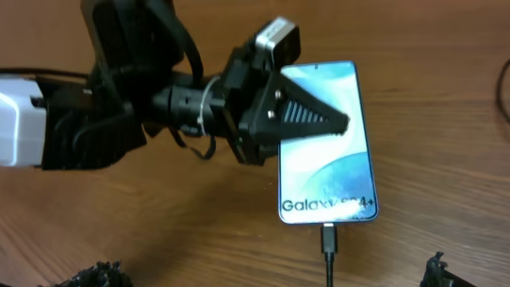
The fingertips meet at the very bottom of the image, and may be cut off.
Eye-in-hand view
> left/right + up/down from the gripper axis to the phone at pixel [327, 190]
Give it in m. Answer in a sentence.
It's 0.041 m right and 0.042 m down in the gripper's frame.
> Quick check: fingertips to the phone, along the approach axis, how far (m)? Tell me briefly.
0.136 m ahead.
